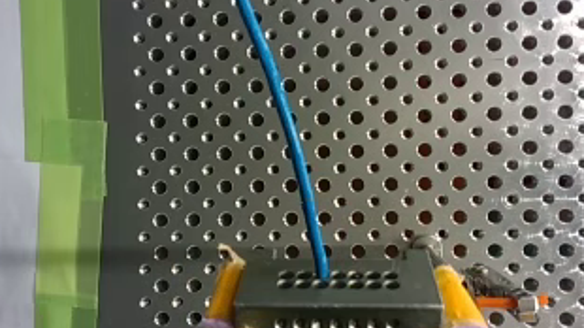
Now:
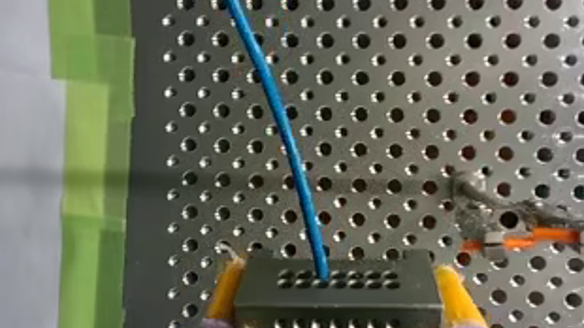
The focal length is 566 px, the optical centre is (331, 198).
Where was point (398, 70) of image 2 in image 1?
[357, 144]
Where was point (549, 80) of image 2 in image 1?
[494, 149]
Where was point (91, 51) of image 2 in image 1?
[64, 135]
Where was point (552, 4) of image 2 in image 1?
[494, 81]
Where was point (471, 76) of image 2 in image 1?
[424, 147]
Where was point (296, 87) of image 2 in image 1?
[262, 162]
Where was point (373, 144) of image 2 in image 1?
[337, 212]
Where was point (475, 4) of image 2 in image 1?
[424, 83]
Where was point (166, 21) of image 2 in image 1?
[138, 106]
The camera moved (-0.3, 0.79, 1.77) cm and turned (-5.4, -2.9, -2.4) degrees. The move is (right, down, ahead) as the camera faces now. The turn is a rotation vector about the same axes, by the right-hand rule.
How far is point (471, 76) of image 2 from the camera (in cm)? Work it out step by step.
Same point in image 1: (424, 147)
Lens distortion: small
Without the rotation = (424, 147) rotated by (5.4, 2.9, 2.4) degrees = (458, 96)
Shift in y = 96 - 76 = 20 px
Pixels from centre = 96 - 198 = -102 px
Depth = (focal length * move down - pixels from centre * move ahead) / shift = (566 * 0.79 - (-102) * 1.77) / 20 = (447.14 - (-180.54)) / 20 = 627.68 / 20 = 31.4 cm
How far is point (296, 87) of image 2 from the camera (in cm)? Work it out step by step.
Same point in image 1: (262, 162)
Lens distortion: small
Without the rotation = (262, 162) rotated by (5.4, 2.9, 2.4) degrees = (293, 106)
Shift in y = 106 - 87 = 19 px
Pixels from centre = 106 - 198 = -92 px
Depth = (focal length * move down - pixels from centre * move ahead) / shift = (566 * 0.79 - (-92) * 1.77) / 19 = (447.14 - (-162.84)) / 19 = 609.98 / 19 = 32.1 cm
